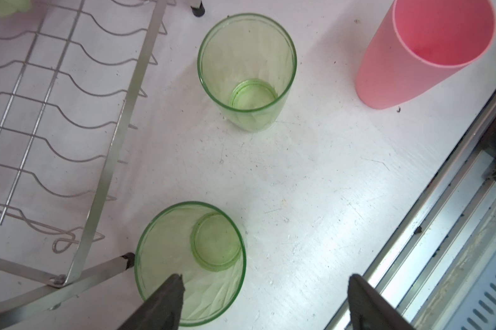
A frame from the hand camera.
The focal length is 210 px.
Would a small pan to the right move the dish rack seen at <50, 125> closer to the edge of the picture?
yes
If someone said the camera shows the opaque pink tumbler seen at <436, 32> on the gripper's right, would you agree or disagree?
agree
